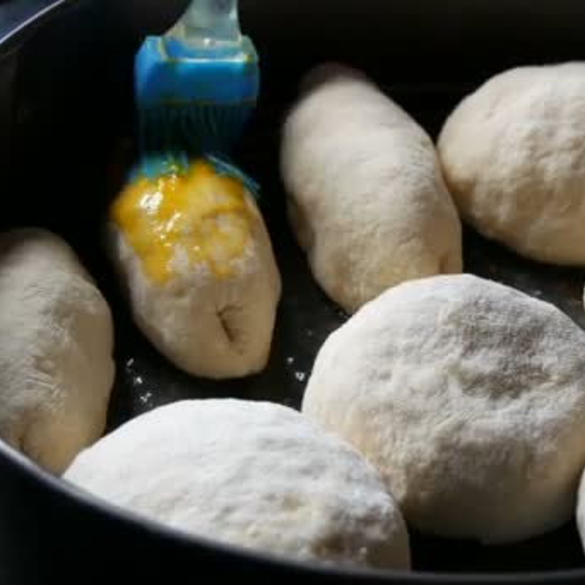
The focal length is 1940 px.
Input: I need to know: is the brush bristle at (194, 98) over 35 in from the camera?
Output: no
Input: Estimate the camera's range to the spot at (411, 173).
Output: The spot at (411, 173) sits about 21.5 in away.
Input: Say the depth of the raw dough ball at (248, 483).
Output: The depth is 17.3 in.
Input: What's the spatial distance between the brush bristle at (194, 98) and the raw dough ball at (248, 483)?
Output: Around 6.2 in.
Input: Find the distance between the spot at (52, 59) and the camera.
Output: That's 21.6 in.
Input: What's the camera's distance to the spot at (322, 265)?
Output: About 21.5 in from the camera.
